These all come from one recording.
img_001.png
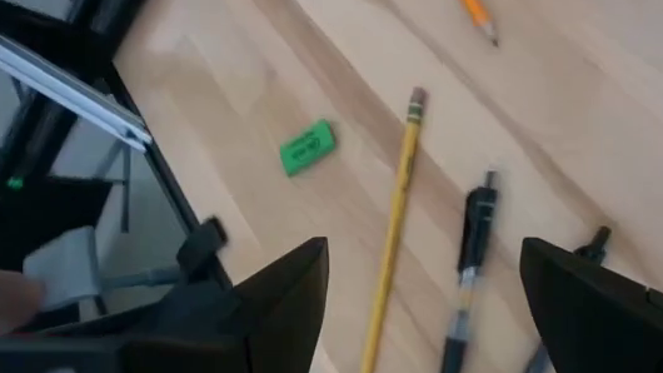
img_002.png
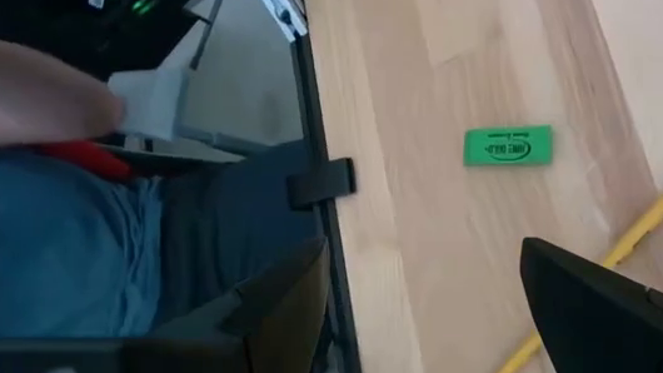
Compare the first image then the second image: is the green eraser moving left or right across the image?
Right.

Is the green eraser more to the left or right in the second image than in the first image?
Right.

